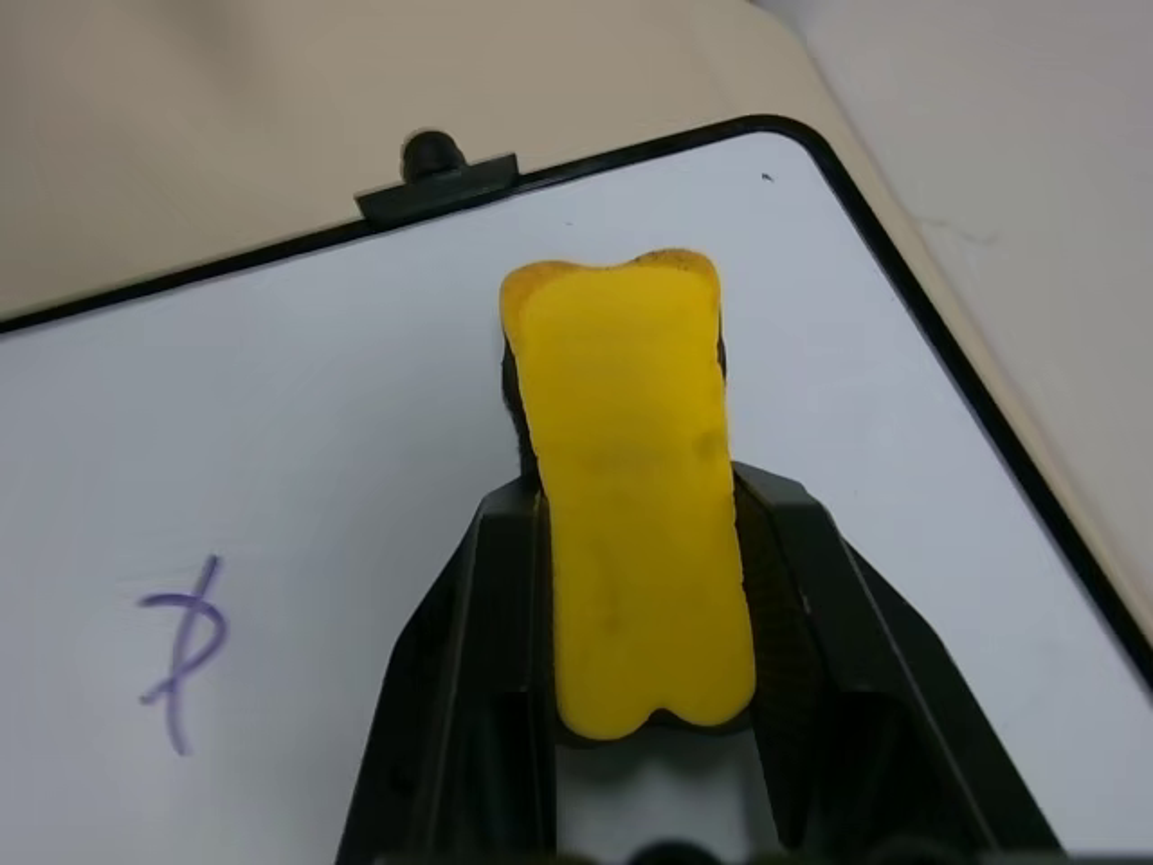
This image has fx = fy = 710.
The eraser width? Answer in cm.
Approximately 2.3 centimetres.
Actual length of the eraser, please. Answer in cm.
Estimated 6.0 centimetres.
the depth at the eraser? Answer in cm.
Depth: 8.8 centimetres.
